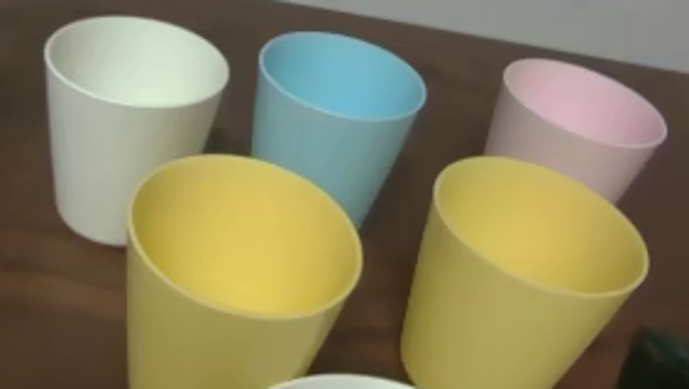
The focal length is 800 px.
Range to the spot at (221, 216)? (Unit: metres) Around 0.290 metres.
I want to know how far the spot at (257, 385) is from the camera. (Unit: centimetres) Around 25.1 centimetres.
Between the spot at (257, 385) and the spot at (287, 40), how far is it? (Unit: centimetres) Around 16.9 centimetres.
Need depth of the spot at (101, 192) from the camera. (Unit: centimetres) Around 32.8 centimetres.
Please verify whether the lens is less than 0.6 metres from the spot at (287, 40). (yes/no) Yes.
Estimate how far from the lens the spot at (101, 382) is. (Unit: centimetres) Around 29.3 centimetres.
